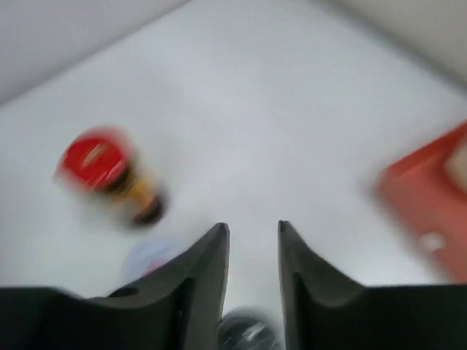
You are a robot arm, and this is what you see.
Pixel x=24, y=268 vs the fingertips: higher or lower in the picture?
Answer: Lower.
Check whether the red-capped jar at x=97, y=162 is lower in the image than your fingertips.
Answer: No.
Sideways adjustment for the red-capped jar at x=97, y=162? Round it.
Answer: Left: 15 centimeters.
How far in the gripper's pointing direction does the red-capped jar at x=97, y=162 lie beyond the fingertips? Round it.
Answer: 14 centimeters.
